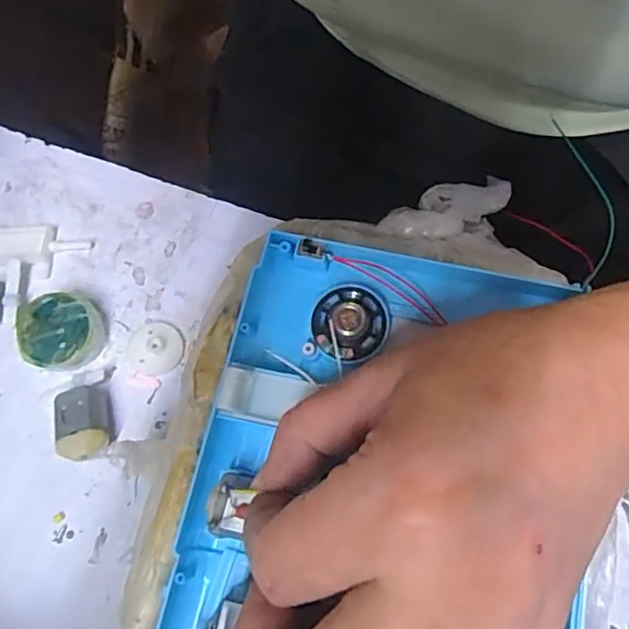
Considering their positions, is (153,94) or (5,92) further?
(153,94)

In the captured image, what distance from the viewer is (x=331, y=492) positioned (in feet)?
0.467

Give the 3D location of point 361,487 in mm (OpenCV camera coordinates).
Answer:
(12, 39, 138)

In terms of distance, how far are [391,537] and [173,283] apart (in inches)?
6.99

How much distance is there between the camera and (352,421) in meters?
0.175

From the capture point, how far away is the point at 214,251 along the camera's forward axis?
0.280 meters

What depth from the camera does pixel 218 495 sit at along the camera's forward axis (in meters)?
0.202

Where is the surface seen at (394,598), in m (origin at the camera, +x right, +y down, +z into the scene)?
(0.018, 0.061, 0.133)

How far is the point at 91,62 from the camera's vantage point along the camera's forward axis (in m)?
0.603

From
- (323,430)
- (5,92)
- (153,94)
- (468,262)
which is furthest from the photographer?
(153,94)

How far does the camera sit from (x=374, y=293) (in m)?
0.229

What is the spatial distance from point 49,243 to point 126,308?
0.050 m

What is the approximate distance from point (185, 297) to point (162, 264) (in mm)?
20

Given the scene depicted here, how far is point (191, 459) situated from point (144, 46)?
0.528 m

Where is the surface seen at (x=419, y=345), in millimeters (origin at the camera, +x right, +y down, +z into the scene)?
(31, 8, 168)

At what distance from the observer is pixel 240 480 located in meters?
0.206

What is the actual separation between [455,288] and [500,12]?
105 millimetres

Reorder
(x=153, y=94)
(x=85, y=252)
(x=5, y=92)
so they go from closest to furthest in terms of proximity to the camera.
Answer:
(x=85, y=252) < (x=5, y=92) < (x=153, y=94)

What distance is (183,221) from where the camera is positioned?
11.17 inches

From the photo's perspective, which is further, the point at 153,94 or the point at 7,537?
the point at 153,94

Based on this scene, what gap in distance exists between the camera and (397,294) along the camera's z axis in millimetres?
229

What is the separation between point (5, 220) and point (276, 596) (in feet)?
0.753
